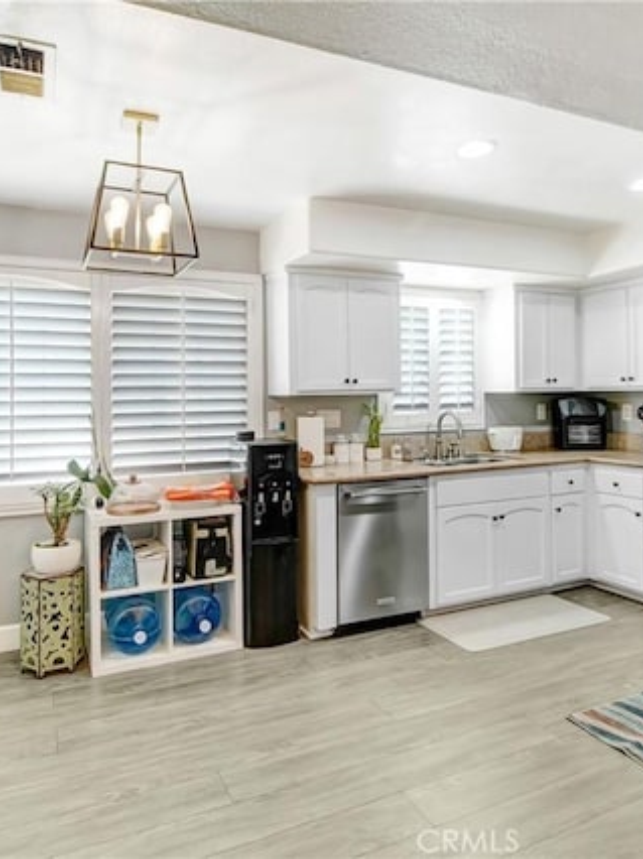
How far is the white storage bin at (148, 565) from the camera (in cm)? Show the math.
Opposite edges: (150, 538), (150, 586)
True span ≈ 26.1 cm
Span in pixels = 586 - 538 = 48 px
Focal length ≈ 600 px
Depth = focal length · true span / span in pixels = 600 · 26.1 / 48 = 326.2 cm
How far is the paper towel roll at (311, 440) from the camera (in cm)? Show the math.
Opposite edges: (310, 415), (311, 466)
True span ≈ 33.6 cm
Span in pixels = √((311 - 310)² + (466 - 415)²) = 51 px
Depth = focal length · true span / span in pixels = 600 · 33.6 / 51 = 395.3 cm
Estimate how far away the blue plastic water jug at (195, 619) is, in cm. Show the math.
Opposite edges: (198, 586), (198, 644)
True span ≈ 32.4 cm
Span in pixels = 644 - 586 = 58 px
Depth = focal length · true span / span in pixels = 600 · 32.4 / 58 = 335.2 cm
